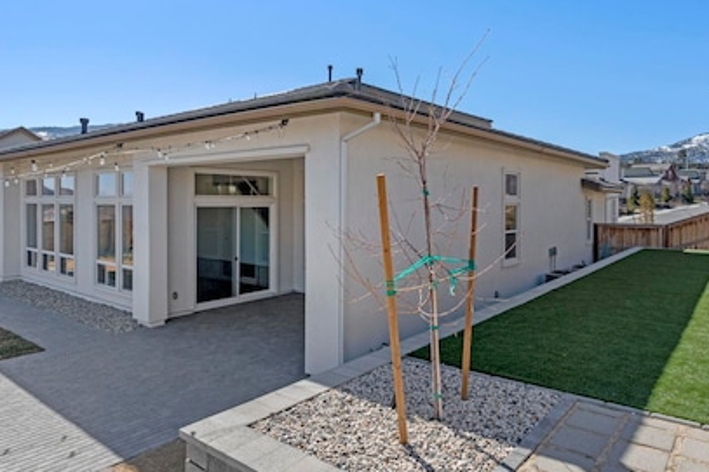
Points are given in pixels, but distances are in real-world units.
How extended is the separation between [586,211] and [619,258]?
7.47 ft

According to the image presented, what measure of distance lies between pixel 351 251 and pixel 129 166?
5.46 m

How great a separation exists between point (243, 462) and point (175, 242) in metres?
6.51

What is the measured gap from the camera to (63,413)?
223 inches

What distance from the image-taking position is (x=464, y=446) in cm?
372

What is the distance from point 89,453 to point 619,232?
54.5 ft

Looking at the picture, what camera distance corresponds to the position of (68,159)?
11233 millimetres

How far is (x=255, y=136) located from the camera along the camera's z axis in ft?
23.1

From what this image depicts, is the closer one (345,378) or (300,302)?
(345,378)

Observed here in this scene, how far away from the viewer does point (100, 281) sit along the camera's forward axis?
34.9ft

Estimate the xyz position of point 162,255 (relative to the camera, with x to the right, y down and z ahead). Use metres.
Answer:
(-3.38, 0.31, 9.01)

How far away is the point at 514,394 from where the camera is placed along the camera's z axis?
15.1ft

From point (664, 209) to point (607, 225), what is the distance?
32.5m

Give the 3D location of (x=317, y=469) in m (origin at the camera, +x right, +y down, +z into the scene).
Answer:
(-0.23, 1.51, 3.38)

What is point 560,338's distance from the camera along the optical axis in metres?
6.26

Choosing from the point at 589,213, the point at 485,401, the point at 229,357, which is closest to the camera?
the point at 485,401

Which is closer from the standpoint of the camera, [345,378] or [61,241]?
[345,378]

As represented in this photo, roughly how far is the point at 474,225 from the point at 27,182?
13093 millimetres

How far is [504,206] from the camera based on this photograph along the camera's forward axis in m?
10.1

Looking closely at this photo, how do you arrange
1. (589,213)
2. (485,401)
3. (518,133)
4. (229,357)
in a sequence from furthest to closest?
(589,213), (518,133), (229,357), (485,401)

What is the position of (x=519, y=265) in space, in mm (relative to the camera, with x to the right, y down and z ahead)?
(3615, 623, 10806)

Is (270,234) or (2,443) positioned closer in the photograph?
(2,443)

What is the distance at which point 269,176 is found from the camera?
35.0 feet
